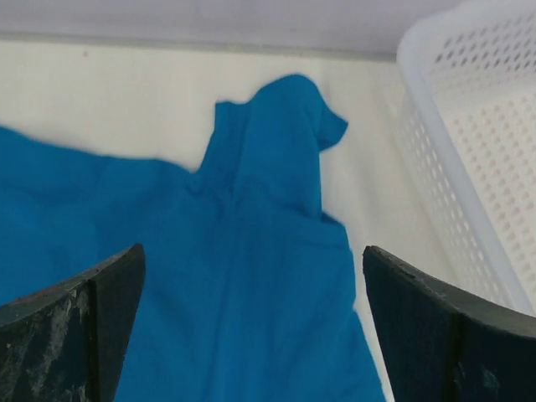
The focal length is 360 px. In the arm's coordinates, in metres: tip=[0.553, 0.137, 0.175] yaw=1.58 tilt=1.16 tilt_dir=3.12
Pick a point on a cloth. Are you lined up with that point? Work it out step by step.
Cloth: at (27, 208)
Going straight down, the gripper lands at: (243, 281)
Gap right in the picture ≈ -0.173 m
Gap up in the picture ≈ 0.053 m
Picture right, in the arm's axes = (cos(yaw), sin(yaw)) = (cos(1.58), sin(1.58)) = (-0.009, 1.000)
Picture up, in the arm's axes = (-sin(yaw), cos(yaw)) = (-1.000, -0.009)
Move = gap right × picture right + gap up × picture up = -0.173 × (-0.009, 1.000) + 0.053 × (-1.000, -0.009) = (-0.051, -0.173) m
Target = tip + move = (0.553, 0.137) + (-0.051, -0.173) = (0.502, -0.036) m
Distance to move = √((-0.051)² + (-0.173)²) = 0.180 m
Lined up (within 0.02 m)? 0.180 ≥ 0.02, so no
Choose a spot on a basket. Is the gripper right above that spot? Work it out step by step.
Basket: at (507, 130)
Going straight down, the gripper lands at: (243, 281)
Gap right in the picture ≈ 0.247 m
Gap up in the picture ≈ 0.143 m
Picture right, in the arm's axes = (cos(yaw), sin(yaw)) = (cos(1.58), sin(1.58)) = (-0.009, 1.000)
Picture up, in the arm's axes = (-sin(yaw), cos(yaw)) = (-1.000, -0.009)
Move = gap right × picture right + gap up × picture up = 0.247 × (-0.009, 1.000) + 0.143 × (-1.000, -0.009) = (-0.145, 0.246) m
Target = tip + move = (0.553, 0.137) + (-0.145, 0.246) = (0.408, 0.383) m
Distance to move = √((-0.145)² + 0.246²) = 0.286 m
Lined up (within 0.02 m)? 0.286 ≥ 0.02, so no
